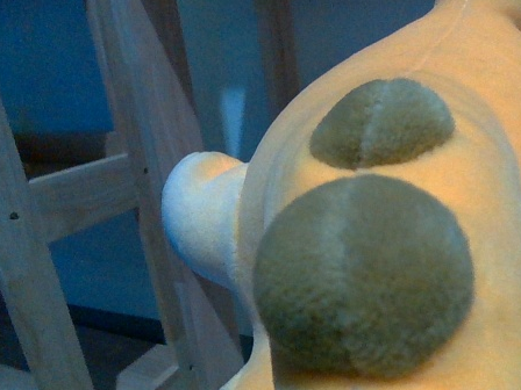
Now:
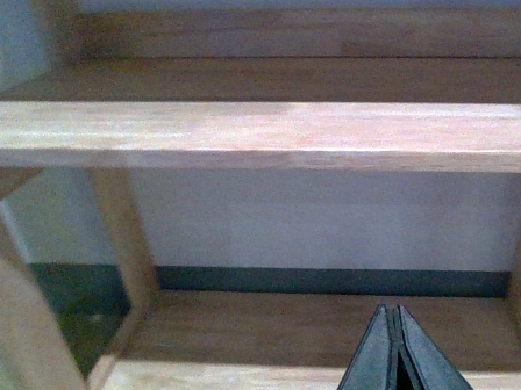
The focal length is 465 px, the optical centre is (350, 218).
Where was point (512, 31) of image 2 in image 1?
out of view
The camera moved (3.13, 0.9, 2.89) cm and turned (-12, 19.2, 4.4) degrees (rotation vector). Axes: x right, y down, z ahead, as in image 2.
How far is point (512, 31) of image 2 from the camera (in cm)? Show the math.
Same point in image 1: out of view, so can't triangulate
Depth by eye ≈ 54.5 cm
